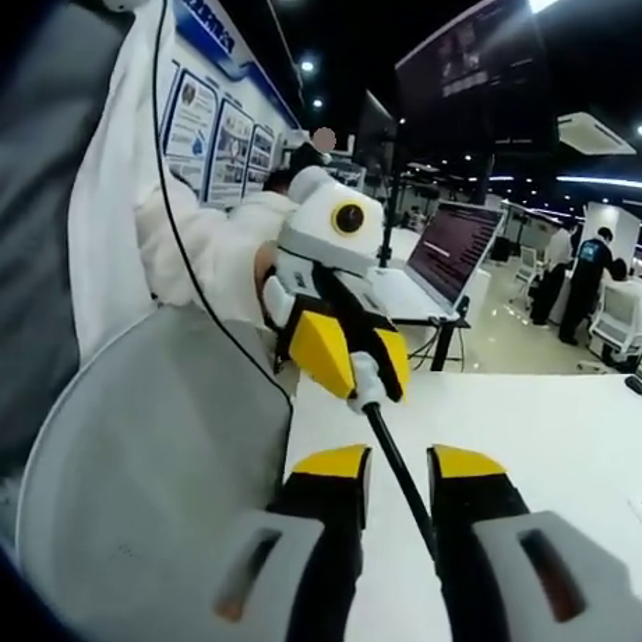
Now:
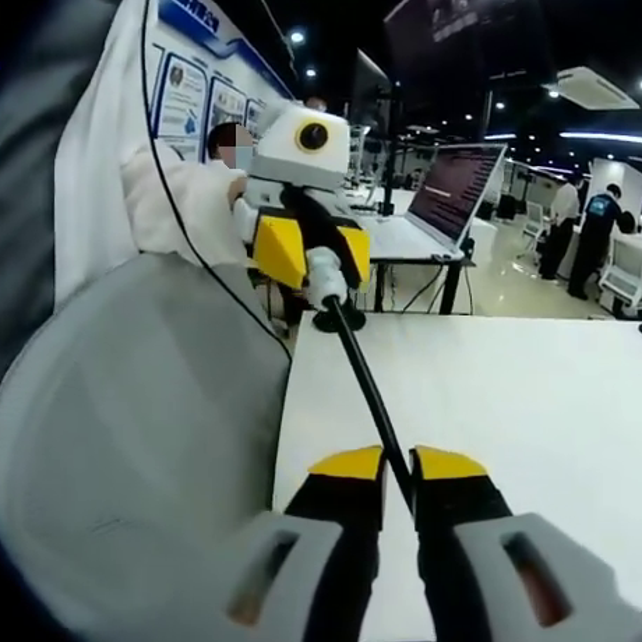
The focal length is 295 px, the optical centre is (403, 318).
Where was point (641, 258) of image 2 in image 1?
[631, 305]
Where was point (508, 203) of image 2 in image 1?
[502, 244]
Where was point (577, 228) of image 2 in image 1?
[568, 273]
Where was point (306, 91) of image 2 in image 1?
[312, 121]
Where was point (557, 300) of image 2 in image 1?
[548, 345]
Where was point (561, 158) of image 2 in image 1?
[557, 201]
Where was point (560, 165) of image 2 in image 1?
[555, 208]
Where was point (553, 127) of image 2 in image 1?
[550, 171]
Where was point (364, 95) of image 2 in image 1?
[370, 137]
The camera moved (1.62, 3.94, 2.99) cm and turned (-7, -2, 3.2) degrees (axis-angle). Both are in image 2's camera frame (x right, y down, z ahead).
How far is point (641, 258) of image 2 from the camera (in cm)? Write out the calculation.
Same point in image 1: (631, 305)
Lens distortion: too large to triangulate
Depth ≈ 181.2 cm
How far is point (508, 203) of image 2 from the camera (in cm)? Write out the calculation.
Same point in image 1: (502, 244)
Lens distortion: too large to triangulate
Depth ≈ 519.6 cm
